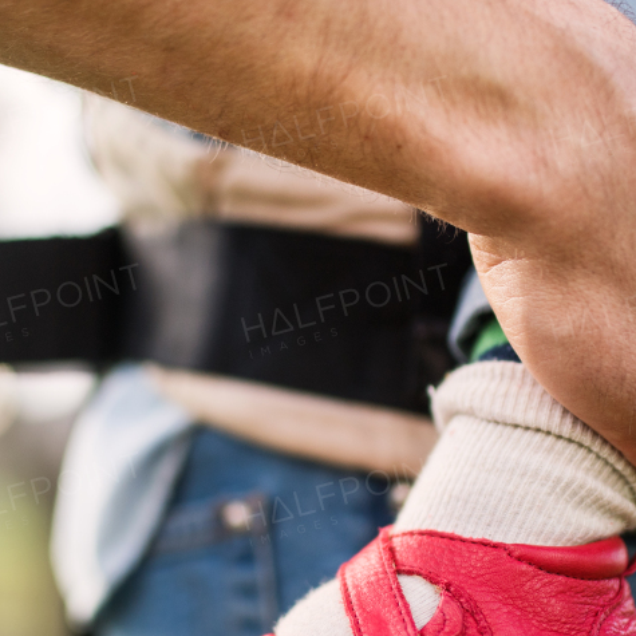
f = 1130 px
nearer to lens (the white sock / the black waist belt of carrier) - the white sock
